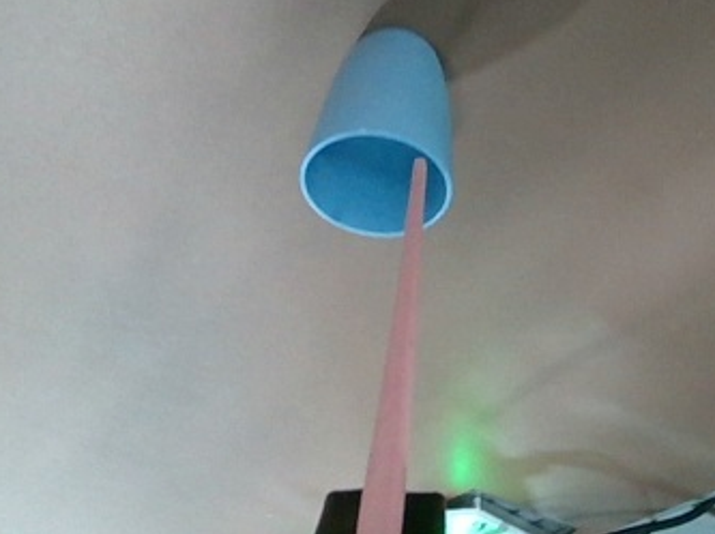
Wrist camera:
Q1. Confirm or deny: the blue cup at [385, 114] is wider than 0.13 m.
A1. No

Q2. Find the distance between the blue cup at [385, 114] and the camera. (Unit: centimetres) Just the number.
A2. 39.8

